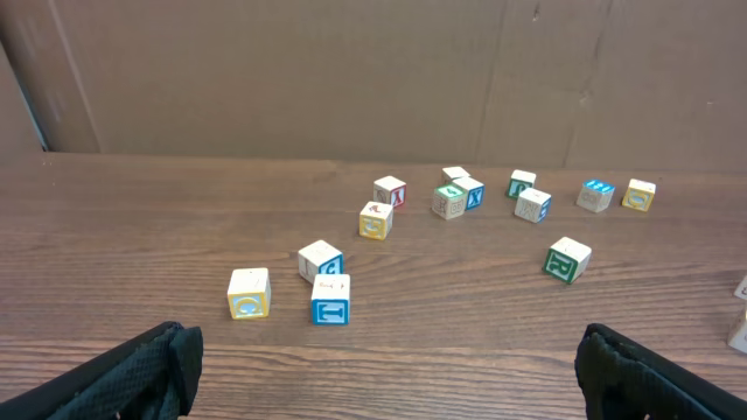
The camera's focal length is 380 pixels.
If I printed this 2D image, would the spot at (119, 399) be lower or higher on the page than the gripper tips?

lower

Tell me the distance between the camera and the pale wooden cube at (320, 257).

34.6 centimeters

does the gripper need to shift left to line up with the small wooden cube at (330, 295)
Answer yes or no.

yes

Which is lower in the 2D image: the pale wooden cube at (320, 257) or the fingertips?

the fingertips

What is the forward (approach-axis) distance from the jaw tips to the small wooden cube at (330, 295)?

17.3 centimeters

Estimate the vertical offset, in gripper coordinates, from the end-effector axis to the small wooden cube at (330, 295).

down: 12.4 centimeters

